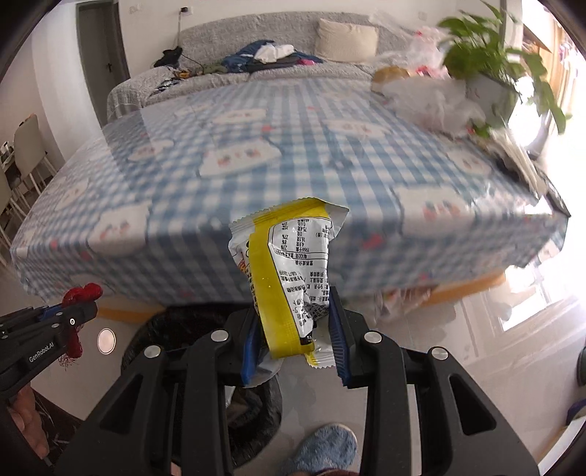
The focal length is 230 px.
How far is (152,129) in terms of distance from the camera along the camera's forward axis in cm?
36.6

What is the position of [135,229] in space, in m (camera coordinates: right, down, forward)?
(-0.164, -0.009, 0.184)

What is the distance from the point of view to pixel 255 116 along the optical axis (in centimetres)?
34.4

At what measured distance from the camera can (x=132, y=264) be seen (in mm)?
209

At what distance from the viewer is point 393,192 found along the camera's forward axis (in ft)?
0.68

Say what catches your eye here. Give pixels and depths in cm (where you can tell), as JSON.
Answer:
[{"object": "blue slipper", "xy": [326, 450]}, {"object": "red net", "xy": [81, 293]}, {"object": "trash bin", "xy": [172, 329], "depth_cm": 33.7}]

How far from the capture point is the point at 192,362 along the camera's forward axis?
0.06 meters

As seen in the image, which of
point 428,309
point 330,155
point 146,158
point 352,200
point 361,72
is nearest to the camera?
point 352,200

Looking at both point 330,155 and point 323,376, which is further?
point 323,376

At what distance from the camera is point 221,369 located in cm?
6.2

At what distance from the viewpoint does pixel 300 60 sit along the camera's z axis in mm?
1048

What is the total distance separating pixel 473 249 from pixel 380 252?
0.16 m

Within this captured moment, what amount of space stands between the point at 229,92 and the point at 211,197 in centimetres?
46.6

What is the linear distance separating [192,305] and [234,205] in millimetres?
231

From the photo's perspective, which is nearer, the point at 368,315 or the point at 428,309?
the point at 368,315

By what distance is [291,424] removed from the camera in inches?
16.05

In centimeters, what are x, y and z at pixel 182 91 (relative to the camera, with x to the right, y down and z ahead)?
(-62.4, -79.5, 91.0)

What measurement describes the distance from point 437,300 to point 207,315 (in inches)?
19.18
